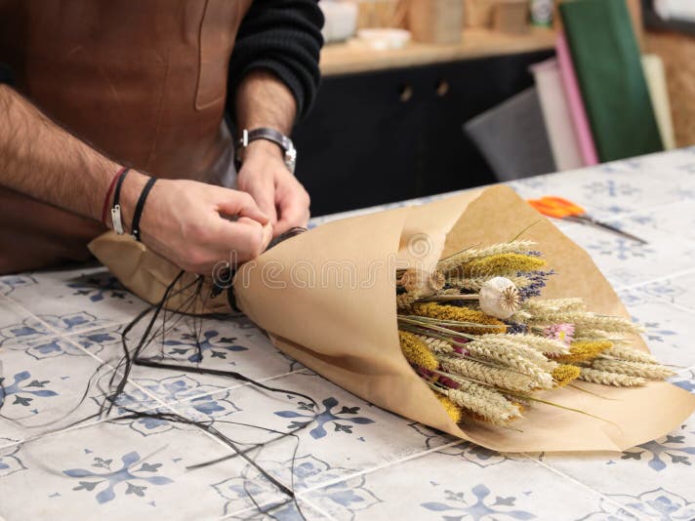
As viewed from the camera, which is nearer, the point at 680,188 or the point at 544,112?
the point at 680,188

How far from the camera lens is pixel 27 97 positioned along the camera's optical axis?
1.44 m

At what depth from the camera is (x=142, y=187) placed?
51.3 inches

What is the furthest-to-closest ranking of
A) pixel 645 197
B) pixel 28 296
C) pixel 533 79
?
1. pixel 533 79
2. pixel 645 197
3. pixel 28 296

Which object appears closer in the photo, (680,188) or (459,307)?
(459,307)

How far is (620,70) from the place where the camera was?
3.39 m

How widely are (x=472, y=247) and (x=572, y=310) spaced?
166mm

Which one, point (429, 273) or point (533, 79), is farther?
point (533, 79)

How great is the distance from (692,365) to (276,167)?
68 centimetres

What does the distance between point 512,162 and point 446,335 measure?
2501 millimetres

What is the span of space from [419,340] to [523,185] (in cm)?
91

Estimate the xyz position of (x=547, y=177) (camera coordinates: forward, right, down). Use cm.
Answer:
(200, 41, -17)

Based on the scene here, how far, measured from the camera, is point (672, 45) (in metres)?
3.79

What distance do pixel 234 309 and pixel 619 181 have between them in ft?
3.36

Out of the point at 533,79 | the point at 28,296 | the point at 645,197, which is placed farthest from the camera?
the point at 533,79

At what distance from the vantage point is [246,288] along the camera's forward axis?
4.02 ft

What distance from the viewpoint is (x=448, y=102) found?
11.3 ft

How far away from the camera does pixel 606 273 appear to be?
1.52m

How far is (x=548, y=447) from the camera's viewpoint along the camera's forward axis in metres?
0.99

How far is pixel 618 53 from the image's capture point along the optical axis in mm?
3385

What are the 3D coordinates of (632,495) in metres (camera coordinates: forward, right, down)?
(0.92, 0.27, 0.23)

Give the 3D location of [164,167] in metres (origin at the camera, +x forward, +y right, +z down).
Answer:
(1.67, -0.31, -0.16)

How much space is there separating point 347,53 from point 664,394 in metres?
2.26
